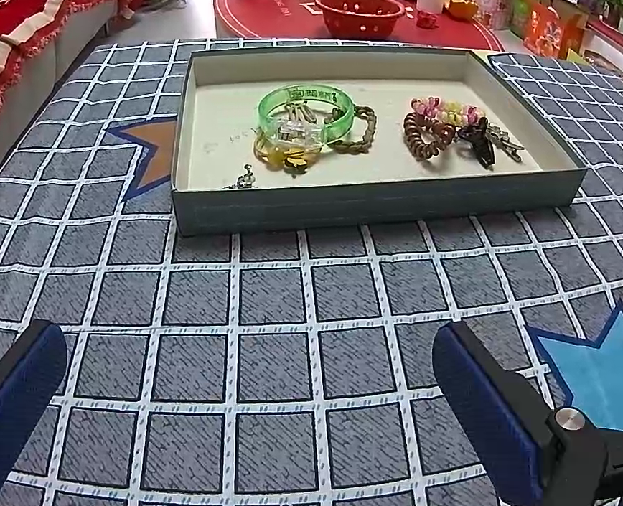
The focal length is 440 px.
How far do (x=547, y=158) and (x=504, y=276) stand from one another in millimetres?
141

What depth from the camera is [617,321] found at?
23.2 centimetres

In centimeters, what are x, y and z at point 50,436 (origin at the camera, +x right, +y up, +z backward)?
(-11.6, -9.0, -16.8)

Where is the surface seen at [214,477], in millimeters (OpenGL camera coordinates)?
(-37, -96, -168)

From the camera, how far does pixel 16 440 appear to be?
0.067 metres

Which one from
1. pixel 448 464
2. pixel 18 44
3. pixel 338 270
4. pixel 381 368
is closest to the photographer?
pixel 448 464

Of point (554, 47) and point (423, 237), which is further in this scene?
point (554, 47)

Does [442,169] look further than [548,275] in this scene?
Yes

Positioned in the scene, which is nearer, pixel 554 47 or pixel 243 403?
pixel 243 403

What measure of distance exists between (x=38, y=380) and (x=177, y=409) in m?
0.117

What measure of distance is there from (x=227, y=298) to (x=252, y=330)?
0.079 ft

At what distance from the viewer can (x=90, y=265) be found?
240 mm

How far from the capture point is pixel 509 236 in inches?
11.01

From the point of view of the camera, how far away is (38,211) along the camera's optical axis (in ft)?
0.873

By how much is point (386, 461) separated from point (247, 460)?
59 mm

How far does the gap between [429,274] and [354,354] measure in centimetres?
7.0

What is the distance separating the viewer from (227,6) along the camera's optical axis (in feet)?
3.197

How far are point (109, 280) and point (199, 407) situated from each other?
0.095 meters

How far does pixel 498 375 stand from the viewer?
0.082 m

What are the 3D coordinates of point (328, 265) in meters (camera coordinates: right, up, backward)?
(0.010, -0.007, -0.254)

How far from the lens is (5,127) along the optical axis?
898 millimetres

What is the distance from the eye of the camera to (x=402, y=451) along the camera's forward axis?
0.182 meters

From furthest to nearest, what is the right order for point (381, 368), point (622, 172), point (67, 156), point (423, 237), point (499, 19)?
point (499, 19) > point (622, 172) > point (67, 156) > point (423, 237) > point (381, 368)
